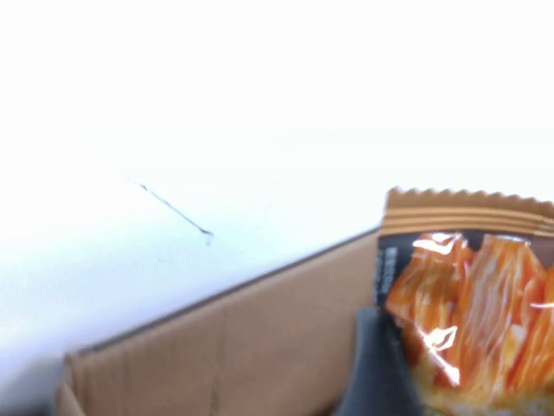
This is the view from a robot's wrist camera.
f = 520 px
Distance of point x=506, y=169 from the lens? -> 48.6 cm
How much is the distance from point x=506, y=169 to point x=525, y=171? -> 3.9 cm
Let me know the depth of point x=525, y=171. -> 51.2 cm
